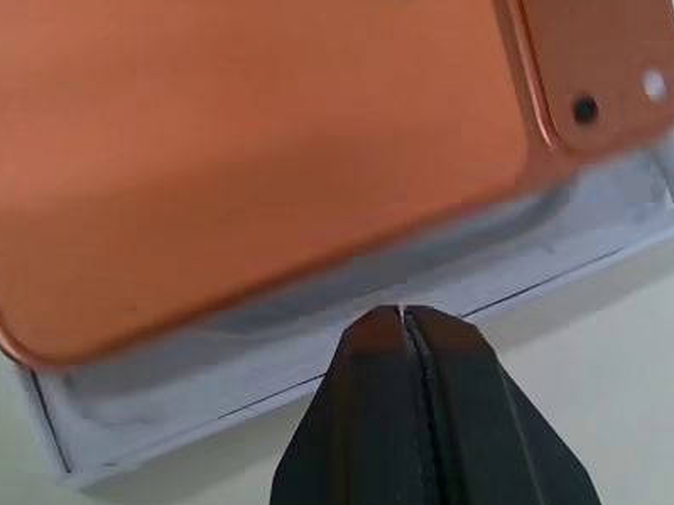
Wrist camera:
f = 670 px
1. Based on this photo, what's the distance between the surface at (541, 56) and the box wall located at (237, 369)? I need it in millimeters.
96
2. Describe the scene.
A shiny orange phone-like object with a raised panel at one end sits at an angle over an open white box. The box rests on a pale, plain surface. Dark gripper fingers reach in close to the box's edge.
3. depth of the surface at (137, 342)
I need it in millimeters.
124
4. Range to the box wall located at (237, 369)? I need it in millimeters.
154
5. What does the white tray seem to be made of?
Cardboard or moulded paper pulp.
6. I need the actual distance from the surface at (127, 179) to the surface at (137, 342), not the on-screen one. I need it in millimeters.
30
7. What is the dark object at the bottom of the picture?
It looks like the closed black fingers of a gripper.
